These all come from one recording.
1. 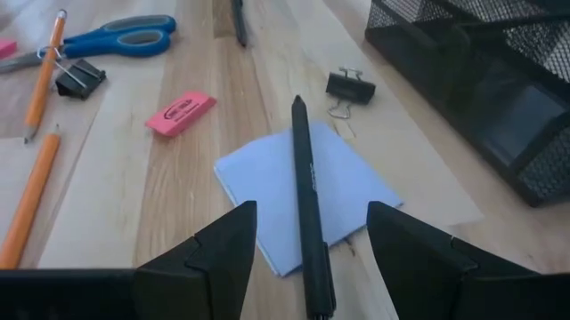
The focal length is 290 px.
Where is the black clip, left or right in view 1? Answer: left
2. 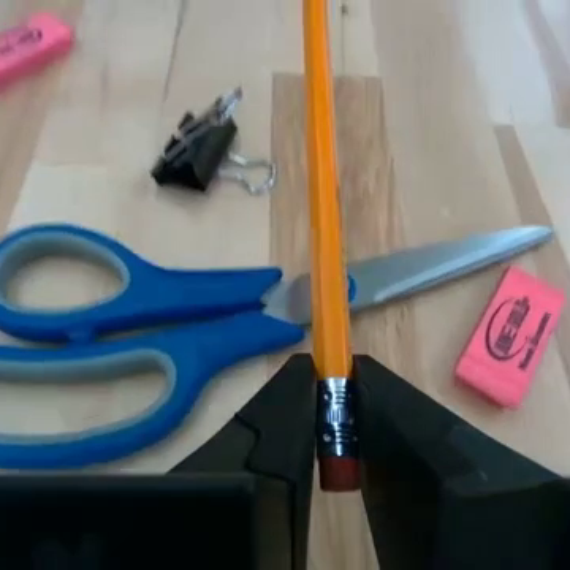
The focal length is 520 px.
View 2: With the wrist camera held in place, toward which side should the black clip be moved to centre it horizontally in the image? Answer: right
